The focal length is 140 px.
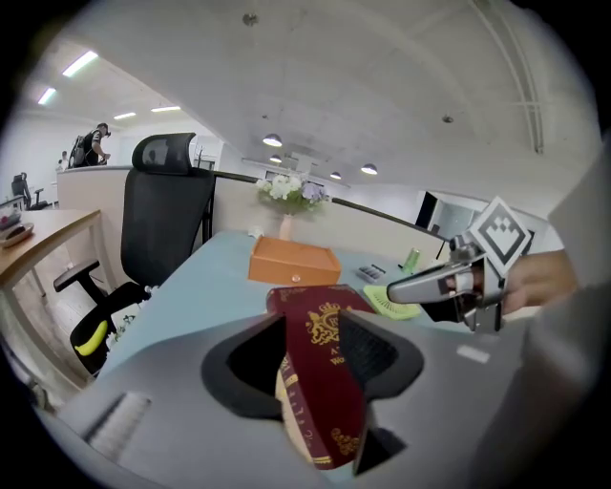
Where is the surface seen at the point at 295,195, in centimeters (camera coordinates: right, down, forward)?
(-4.6, -18.1, 54.9)

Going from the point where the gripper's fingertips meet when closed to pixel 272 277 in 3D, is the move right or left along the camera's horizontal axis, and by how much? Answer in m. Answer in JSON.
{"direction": "left", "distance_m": 0.097}

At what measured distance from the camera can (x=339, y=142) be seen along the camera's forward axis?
4528 mm

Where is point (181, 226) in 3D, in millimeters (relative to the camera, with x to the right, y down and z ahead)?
(-463, -53, 429)

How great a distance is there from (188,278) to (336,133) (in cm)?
535.7

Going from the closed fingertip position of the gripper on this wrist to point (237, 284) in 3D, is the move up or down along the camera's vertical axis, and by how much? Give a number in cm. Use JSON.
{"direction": "down", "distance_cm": 5.3}

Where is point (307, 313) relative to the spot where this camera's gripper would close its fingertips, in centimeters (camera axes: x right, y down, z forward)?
(-0.7, 4.8, 7.7)

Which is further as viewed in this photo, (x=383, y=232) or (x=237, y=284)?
(x=383, y=232)

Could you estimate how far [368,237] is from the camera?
832 mm

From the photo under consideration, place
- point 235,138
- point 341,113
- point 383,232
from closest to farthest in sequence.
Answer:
point 383,232
point 341,113
point 235,138

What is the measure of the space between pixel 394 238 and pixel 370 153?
5.299 m

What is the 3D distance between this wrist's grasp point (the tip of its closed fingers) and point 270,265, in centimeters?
25.8

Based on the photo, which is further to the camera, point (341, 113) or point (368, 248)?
point (341, 113)

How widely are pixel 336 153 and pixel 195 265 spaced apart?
20.889ft

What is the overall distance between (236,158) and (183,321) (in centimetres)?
651.2

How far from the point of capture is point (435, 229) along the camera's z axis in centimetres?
300.0

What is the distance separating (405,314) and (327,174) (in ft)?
23.925

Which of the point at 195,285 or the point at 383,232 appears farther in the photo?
the point at 383,232

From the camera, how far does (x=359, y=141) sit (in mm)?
4137

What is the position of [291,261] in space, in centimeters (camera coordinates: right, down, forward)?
(-4.0, 5.2, 36.6)

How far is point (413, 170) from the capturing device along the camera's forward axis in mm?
3405

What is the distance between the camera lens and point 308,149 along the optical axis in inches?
219.80

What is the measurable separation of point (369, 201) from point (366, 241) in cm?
557.6

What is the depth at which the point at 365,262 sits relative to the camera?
27.32 inches

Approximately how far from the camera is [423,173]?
312.1cm

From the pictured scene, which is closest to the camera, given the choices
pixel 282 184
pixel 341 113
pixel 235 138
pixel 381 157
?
pixel 282 184

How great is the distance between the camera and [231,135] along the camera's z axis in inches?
136.64
